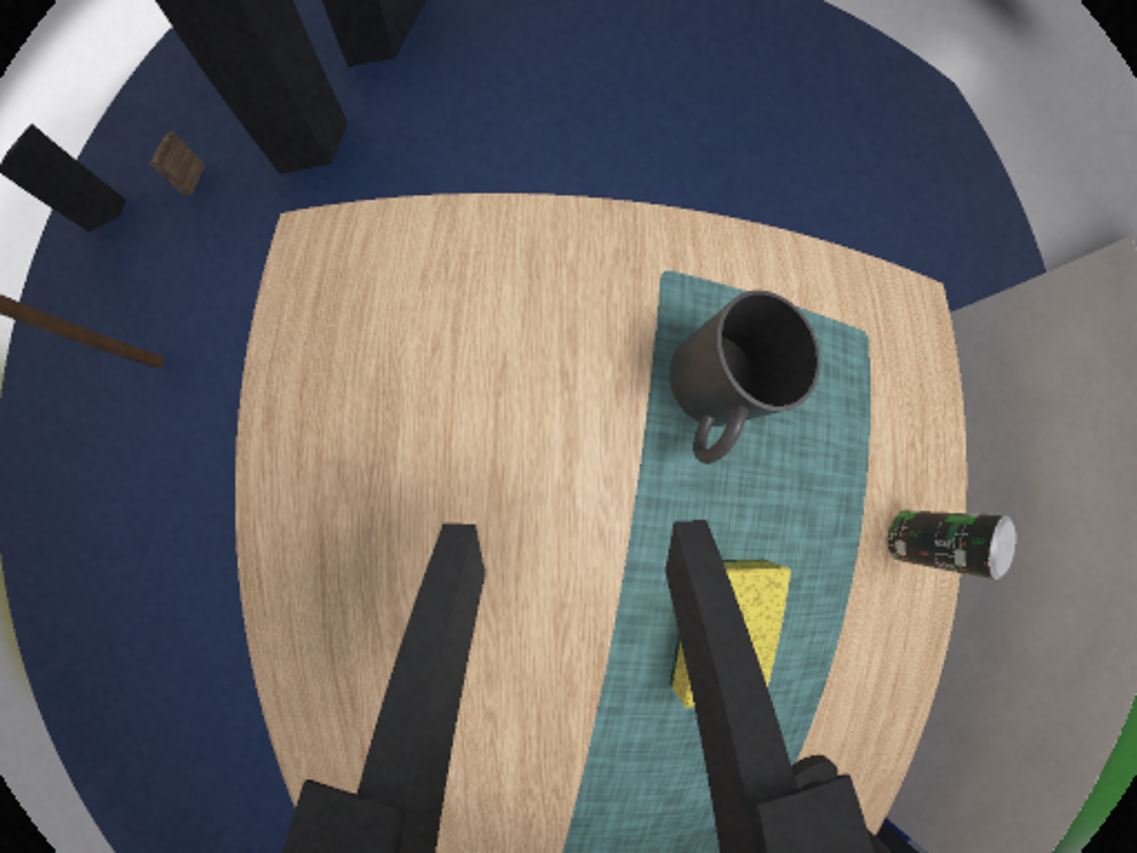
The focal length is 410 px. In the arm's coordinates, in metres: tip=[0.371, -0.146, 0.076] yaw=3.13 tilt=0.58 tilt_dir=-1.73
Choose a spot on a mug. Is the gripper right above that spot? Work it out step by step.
Mug: pixel (758, 363)
Spot straight below the gripper: (552, 505)
Offset right in the picture ≈ 0.164 m
Offset up in the picture ≈ 0.108 m
Picture right, in the arm's axes = (cos(yaw), sin(yaw)) = (cos(3.13), sin(3.13)) = (-1.000, 0.012)
Picture up, in the arm's axes = (-sin(yaw), cos(yaw)) = (-0.012, -1.000)
Move = offset right · picture right + offset up · picture up = 0.164 · (-1.000, 0.012) + 0.108 · (-0.012, -1.000) = (-0.165, -0.106) m
Target = tip + move = (0.371, -0.146) + (-0.165, -0.106) = (0.206, -0.252) m
Length of the move = √((-0.165)² + (-0.106)²) = 0.196 m
Lined up (within 0.02 m)? 0.196 ≥ 0.02, so no
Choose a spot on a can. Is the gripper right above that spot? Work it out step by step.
Can: pixel (953, 543)
Spot straight below the gripper: (552, 505)
Offset right in the picture ≈ 0.330 m
Offset up in the picture ≈ -0.050 m
Picture right, in the arm's axes = (cos(yaw), sin(yaw)) = (cos(3.13), sin(3.13)) = (-1.000, 0.012)
Picture up, in the arm's axes = (-sin(yaw), cos(yaw)) = (-0.012, -1.000)
Move = offset right · picture right + offset up · picture up = 0.330 · (-1.000, 0.012) + (-0.050) · (-0.012, -1.000) = (-0.329, 0.054) m
Target = tip + move = (0.371, -0.146) + (-0.329, 0.054) = (0.042, -0.092) m
Length of the move = √((-0.329)² + 0.054²) = 0.333 m
Lined up (within 0.02 m)? 0.333 ≥ 0.02, so no
